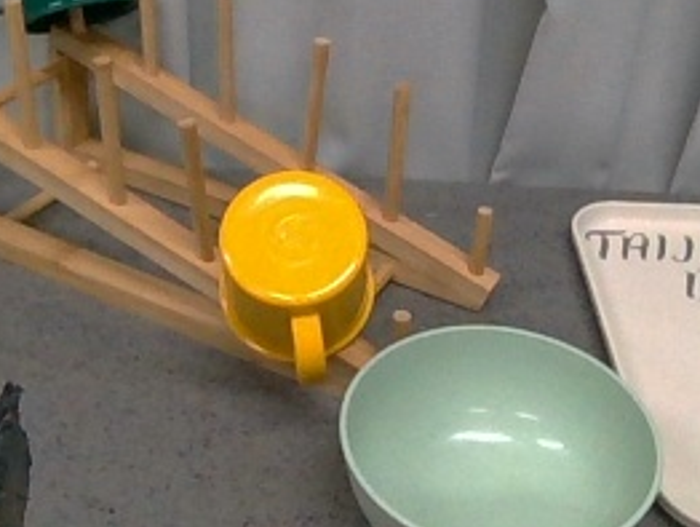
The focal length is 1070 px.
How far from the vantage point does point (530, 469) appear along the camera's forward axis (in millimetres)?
497

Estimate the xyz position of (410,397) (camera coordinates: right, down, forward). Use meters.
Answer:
(0.028, 0.062, 0.495)

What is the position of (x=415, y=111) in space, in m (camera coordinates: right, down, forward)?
(0.043, -0.100, 0.698)

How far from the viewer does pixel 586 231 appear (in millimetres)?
685

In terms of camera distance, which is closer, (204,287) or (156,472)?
(156,472)

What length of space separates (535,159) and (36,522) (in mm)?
404

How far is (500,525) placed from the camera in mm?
474

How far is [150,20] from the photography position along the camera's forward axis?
0.641 meters

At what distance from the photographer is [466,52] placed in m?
0.673

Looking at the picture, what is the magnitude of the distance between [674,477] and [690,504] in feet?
0.058

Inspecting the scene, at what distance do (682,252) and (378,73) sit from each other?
0.739 feet

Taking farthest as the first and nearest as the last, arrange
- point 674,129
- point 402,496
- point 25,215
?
point 674,129 → point 25,215 → point 402,496

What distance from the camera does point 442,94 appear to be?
0.690 meters

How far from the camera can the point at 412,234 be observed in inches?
24.48

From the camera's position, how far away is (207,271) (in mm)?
547

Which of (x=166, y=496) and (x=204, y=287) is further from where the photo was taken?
(x=204, y=287)

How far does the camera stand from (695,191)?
2.416ft

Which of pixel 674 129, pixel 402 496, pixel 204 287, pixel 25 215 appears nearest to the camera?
pixel 402 496

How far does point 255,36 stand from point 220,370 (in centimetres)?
23.3

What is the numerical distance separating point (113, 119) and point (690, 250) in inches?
14.52

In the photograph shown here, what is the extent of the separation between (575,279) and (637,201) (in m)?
0.094

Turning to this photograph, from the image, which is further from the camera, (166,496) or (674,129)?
(674,129)

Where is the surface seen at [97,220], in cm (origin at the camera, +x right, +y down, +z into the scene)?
(-13.4, -2.3, 57.0)
